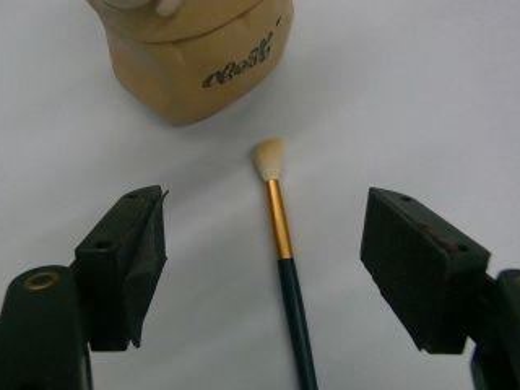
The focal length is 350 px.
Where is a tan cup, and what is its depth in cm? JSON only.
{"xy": [194, 57], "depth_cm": 12.5}
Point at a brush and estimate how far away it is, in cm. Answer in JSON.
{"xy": [267, 150], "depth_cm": 16.7}
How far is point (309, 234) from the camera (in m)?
0.161
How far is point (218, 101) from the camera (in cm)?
15.7
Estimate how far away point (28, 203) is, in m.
0.172
